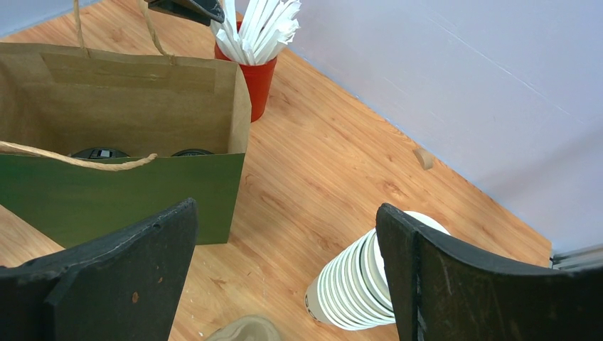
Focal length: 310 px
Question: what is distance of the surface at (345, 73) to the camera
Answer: 70.5 cm

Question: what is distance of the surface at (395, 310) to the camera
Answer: 11.7 cm

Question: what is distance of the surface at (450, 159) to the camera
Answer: 68.8 cm

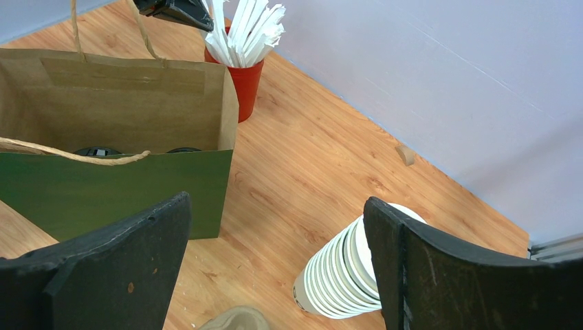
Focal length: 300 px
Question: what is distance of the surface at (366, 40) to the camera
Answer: 60.7 cm

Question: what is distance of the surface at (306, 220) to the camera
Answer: 55.1 cm

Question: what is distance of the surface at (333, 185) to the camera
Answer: 60.4 cm

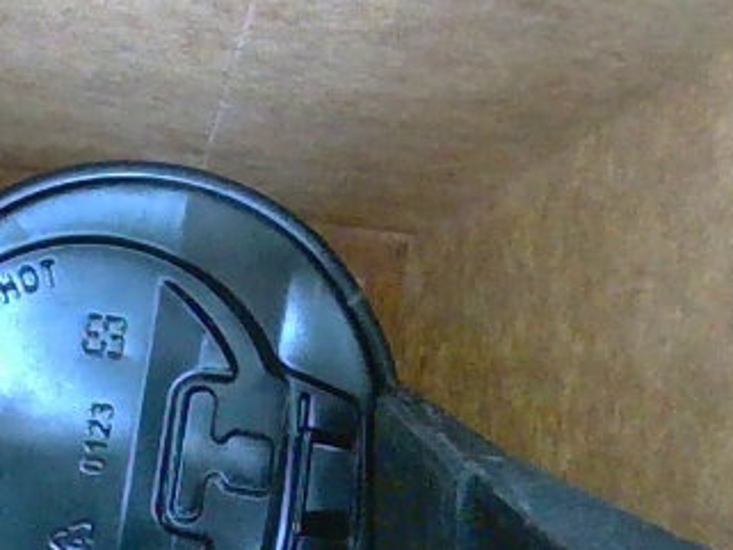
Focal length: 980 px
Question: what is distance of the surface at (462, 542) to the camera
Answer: 10.5 cm

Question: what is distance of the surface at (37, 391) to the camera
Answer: 14.0 cm

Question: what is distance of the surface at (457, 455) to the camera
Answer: 11.2 cm

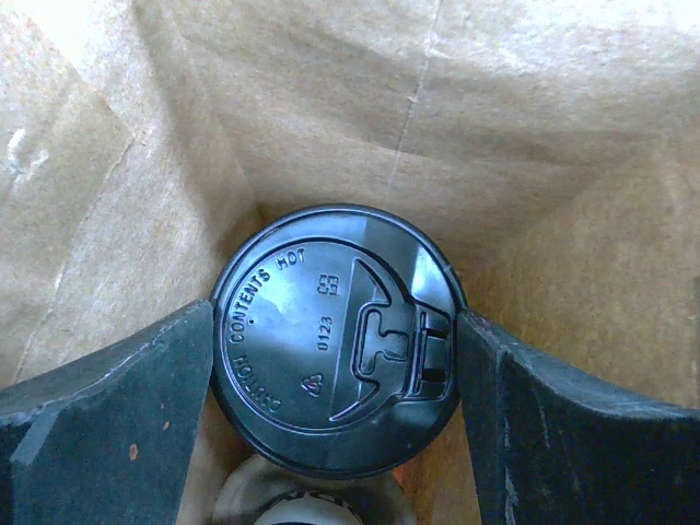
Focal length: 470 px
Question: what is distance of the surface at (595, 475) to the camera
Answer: 6.0 cm

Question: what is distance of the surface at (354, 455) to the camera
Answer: 14.1 cm

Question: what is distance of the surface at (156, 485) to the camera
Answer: 10.5 cm

